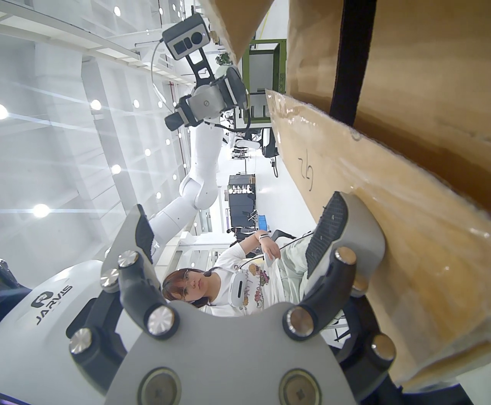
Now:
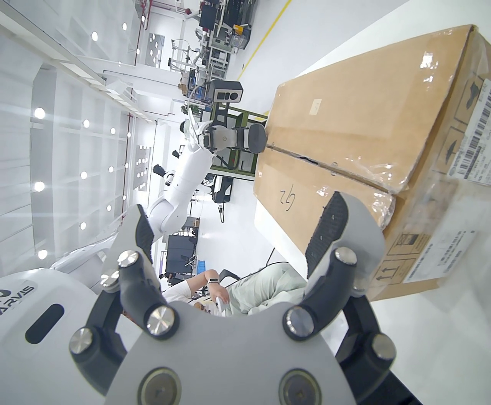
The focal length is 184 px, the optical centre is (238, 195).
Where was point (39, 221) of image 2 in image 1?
[125, 197]
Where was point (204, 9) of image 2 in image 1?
out of view
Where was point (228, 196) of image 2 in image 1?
[277, 149]
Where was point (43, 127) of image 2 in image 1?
[103, 117]
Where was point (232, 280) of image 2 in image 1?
[286, 241]
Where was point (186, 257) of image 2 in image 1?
[247, 213]
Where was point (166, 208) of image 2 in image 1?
[195, 186]
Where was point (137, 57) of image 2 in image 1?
[162, 17]
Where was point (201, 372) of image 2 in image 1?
on the gripper
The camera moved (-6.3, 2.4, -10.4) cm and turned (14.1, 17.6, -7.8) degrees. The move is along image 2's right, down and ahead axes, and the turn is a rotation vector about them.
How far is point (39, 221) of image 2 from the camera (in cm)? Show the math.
Match in image 1: (125, 197)
Lens distortion: too large to triangulate
Depth by eye ≈ 394.5 cm
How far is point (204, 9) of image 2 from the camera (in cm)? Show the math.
Match in image 1: out of view, so can't triangulate
Depth by eye ≈ 345.4 cm
